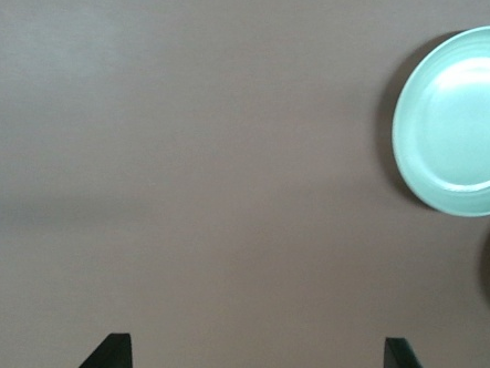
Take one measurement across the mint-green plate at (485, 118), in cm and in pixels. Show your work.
Real size: about 19.8 cm
Edge pixels: (484, 27), (484, 214)
Apparent size = 214 - 27 = 187 px
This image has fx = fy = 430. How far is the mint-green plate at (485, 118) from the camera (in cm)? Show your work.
Distance from the camera = focal length * real size / apparent size = 430 * 19.8 / 187 = 45.5 cm
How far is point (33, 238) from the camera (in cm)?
47.1
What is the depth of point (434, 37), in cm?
44.3
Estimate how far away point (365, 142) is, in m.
0.470
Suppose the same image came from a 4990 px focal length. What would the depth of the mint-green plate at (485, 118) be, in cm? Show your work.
Distance from the camera = focal length * real size / apparent size = 4990 * 19.8 / 187 = 528.4 cm
